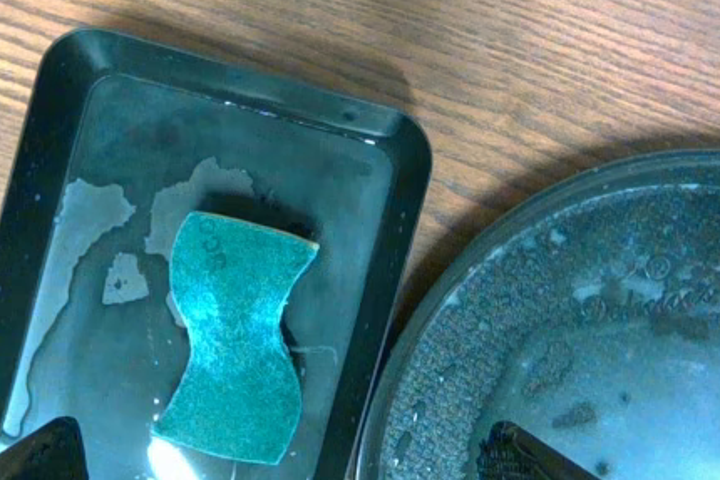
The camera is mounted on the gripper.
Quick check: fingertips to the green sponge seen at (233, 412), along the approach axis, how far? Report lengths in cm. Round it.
13 centimetres
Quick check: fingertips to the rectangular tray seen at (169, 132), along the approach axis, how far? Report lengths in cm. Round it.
22 centimetres
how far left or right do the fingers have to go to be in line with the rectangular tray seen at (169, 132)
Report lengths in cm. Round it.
6 centimetres left
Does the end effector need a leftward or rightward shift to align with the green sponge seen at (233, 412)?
left
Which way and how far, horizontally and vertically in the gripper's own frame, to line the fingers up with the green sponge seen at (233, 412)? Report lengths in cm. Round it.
2 centimetres left / 11 centimetres down
